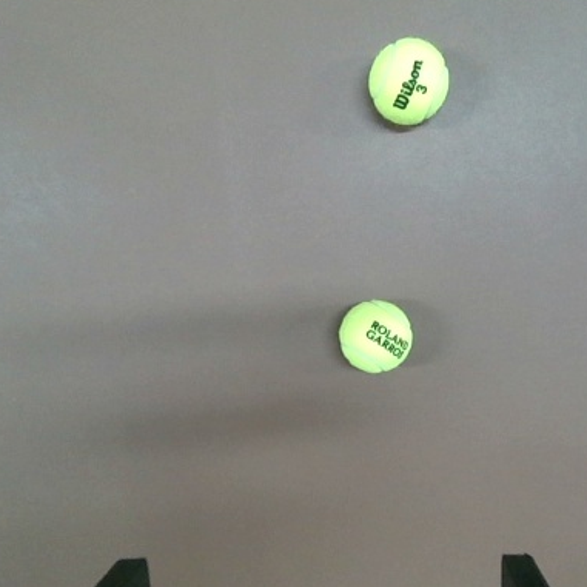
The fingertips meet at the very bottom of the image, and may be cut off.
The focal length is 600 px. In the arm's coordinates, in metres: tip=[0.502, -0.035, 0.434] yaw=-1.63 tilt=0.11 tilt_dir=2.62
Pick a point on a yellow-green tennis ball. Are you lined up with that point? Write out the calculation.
Yellow-green tennis ball: pixel (409, 76)
Going straight down, the gripper lands at: (369, 324)
Gap right in the picture: about 0.036 m
Gap up in the picture: about 0.208 m
Picture right, in the arm's axes = (cos(yaw), sin(yaw)) = (cos(-1.63), sin(-1.63)) = (-0.059, -0.998)
Picture up, in the arm's axes = (-sin(yaw), cos(yaw)) = (0.998, -0.059)
Move = gap right * picture right + gap up * picture up = 0.036 * (-0.059, -0.998) + 0.208 * (0.998, -0.059) = (0.205, -0.048) m
New position = tip + move = (0.502, -0.035) + (0.205, -0.048) = (0.707, -0.083) m
Distance to move = sqrt(0.205^2 + (-0.048)^2) = 0.211 m
Lined up (within 0.02 m)? 0.211 >= 0.02, so no
